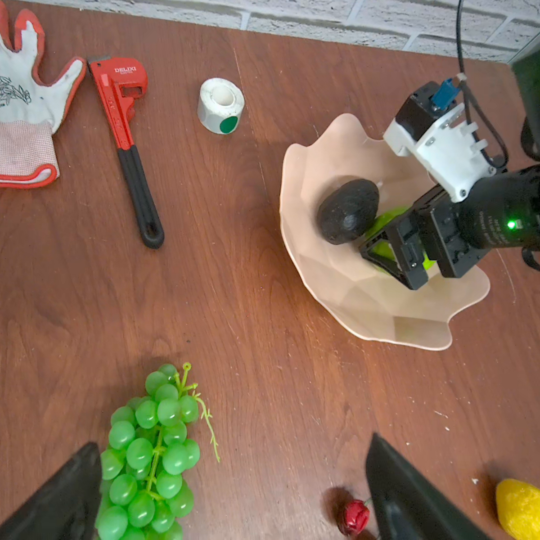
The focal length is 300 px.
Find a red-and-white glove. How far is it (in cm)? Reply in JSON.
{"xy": [14, 107], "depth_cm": 31.2}
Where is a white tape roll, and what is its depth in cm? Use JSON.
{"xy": [221, 96], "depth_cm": 37.6}
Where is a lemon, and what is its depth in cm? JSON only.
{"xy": [533, 518], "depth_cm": 30.0}
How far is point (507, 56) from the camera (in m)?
0.649
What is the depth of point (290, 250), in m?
0.301
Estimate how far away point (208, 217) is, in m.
0.347
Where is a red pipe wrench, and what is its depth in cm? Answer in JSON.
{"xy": [119, 74], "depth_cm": 35.0}
